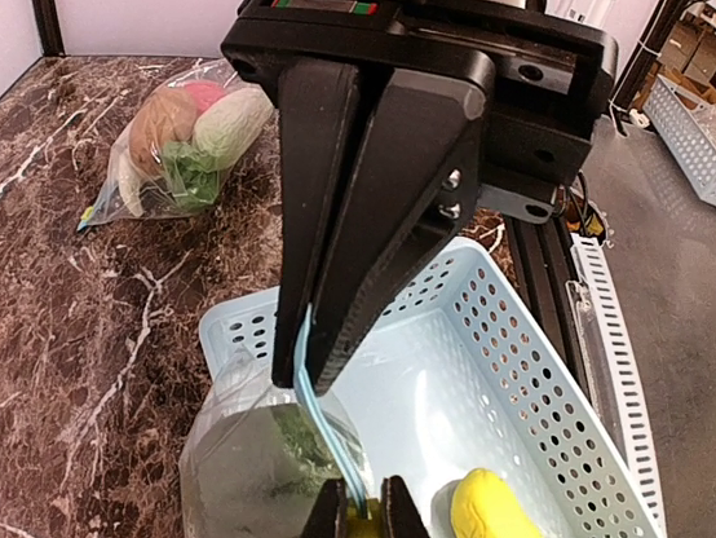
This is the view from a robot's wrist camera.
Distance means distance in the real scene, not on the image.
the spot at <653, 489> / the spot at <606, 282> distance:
225 millimetres
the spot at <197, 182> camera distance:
326 millimetres
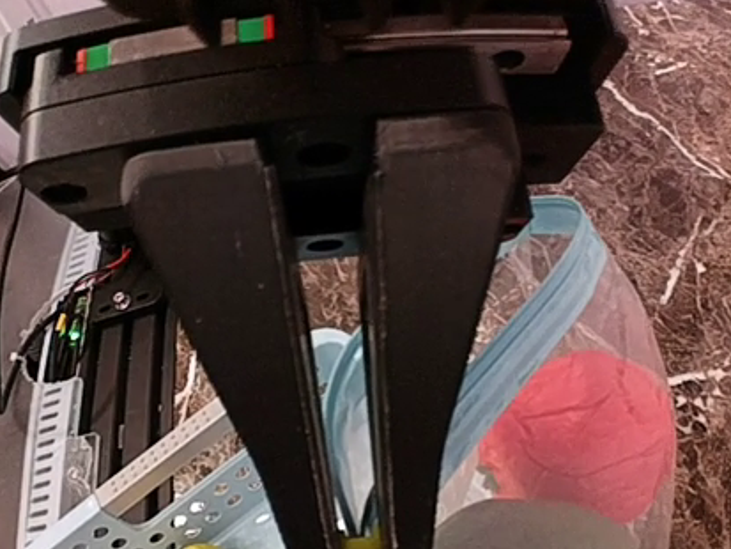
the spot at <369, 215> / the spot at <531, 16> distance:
43 millimetres
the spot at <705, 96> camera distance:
455 millimetres
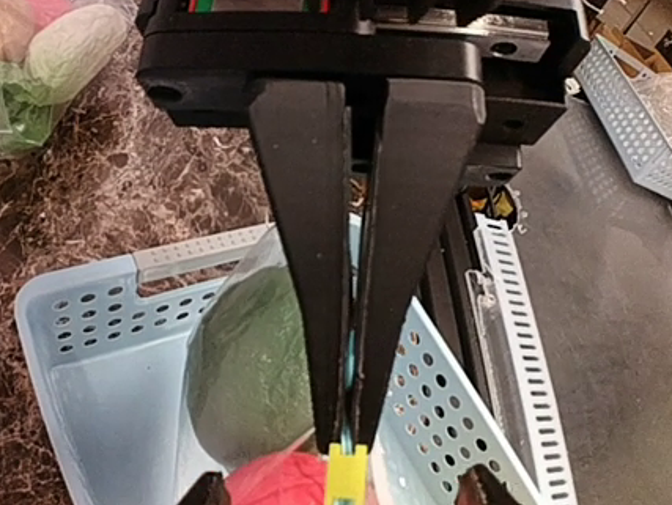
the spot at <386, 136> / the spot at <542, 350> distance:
399 millimetres
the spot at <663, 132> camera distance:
633 millimetres
